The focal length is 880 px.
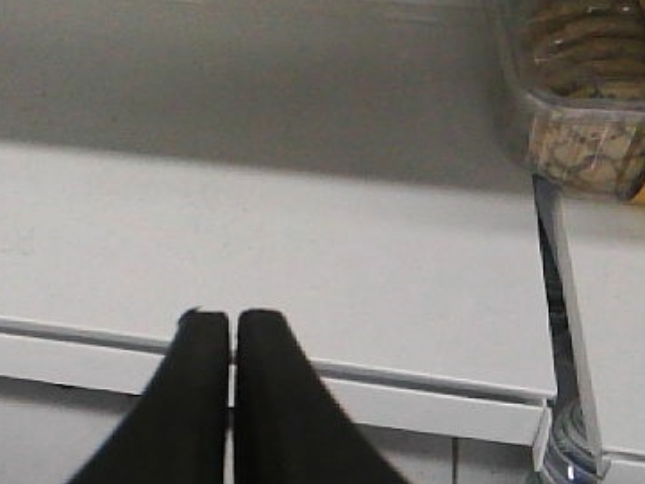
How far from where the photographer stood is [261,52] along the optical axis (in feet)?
2.090

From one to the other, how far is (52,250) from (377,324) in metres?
0.191

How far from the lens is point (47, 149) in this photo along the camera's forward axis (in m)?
0.560

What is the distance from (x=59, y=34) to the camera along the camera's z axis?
0.643 metres

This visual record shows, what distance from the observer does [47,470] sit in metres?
0.728

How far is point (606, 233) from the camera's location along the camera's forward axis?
1.743 ft

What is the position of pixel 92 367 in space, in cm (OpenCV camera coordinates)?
(-12.4, 6.8, 47.5)

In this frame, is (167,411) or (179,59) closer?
(167,411)

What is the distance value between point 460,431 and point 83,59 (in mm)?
366

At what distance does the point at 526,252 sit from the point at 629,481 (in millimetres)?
131

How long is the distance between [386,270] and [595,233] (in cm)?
12.5

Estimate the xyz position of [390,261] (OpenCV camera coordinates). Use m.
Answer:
(0.038, 0.011, 0.511)

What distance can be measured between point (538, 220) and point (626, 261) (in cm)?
5.3

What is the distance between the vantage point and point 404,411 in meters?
0.471

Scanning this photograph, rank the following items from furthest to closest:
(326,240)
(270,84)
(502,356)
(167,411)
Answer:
(270,84)
(326,240)
(502,356)
(167,411)

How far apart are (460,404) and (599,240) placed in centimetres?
13.8

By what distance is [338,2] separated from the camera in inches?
26.80

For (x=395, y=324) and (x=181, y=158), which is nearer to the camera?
(x=395, y=324)

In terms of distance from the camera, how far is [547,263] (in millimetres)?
520

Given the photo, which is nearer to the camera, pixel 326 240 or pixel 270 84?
pixel 326 240

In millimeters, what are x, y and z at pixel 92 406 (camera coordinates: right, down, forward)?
(-200, 143, 767)

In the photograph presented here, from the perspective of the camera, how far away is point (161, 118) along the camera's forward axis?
585mm

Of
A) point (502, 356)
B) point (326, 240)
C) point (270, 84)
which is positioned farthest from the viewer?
point (270, 84)
